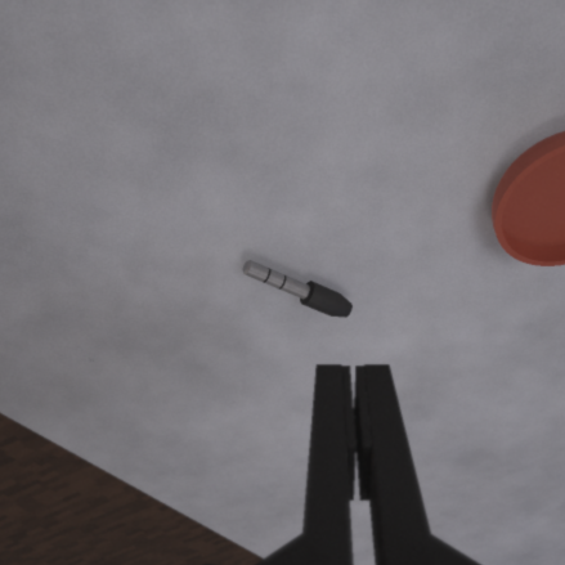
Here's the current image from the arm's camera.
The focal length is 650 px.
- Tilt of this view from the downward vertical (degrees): 44
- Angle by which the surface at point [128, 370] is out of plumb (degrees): 90
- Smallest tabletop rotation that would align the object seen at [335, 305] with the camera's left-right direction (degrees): 33
